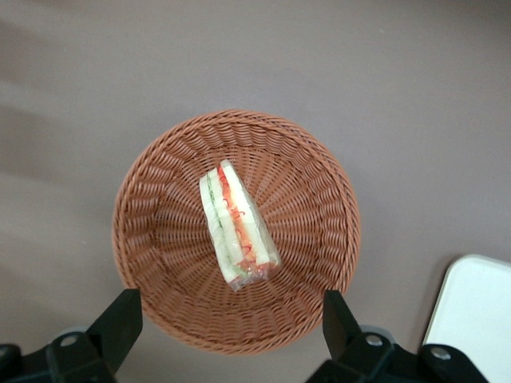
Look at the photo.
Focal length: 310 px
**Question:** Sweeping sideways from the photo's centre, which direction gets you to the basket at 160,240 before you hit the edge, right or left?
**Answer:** Left

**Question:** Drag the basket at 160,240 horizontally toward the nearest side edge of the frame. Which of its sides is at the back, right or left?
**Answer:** Right

